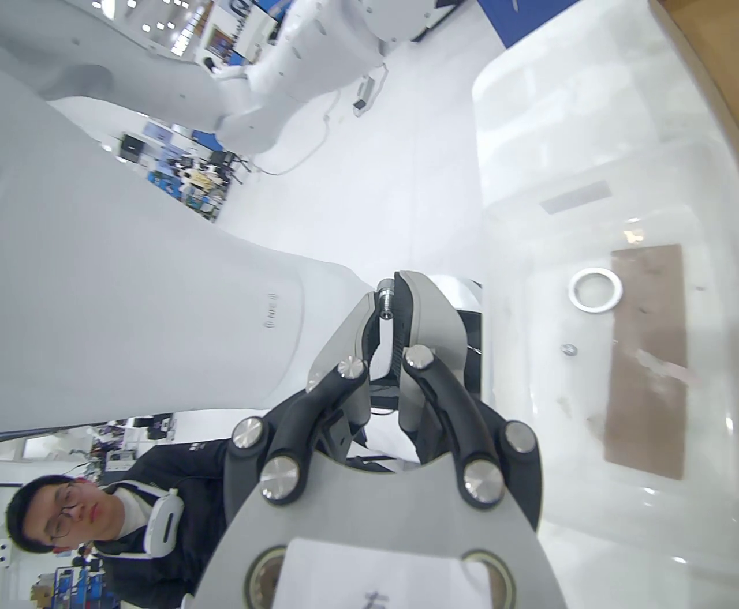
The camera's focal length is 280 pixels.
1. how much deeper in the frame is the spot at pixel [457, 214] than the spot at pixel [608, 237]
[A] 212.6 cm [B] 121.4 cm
[B] 121.4 cm
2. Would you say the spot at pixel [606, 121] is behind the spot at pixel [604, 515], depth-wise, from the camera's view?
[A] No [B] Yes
[B] Yes
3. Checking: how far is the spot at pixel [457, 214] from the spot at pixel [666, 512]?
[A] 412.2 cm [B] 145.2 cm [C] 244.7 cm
[B] 145.2 cm
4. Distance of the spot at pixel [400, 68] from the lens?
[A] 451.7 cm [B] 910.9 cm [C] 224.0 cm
[C] 224.0 cm
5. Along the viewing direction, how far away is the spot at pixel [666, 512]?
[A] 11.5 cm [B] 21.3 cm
[B] 21.3 cm
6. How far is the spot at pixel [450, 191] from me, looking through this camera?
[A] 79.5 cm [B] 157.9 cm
[B] 157.9 cm
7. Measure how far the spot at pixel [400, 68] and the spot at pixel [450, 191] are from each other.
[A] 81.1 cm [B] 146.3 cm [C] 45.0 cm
[B] 146.3 cm
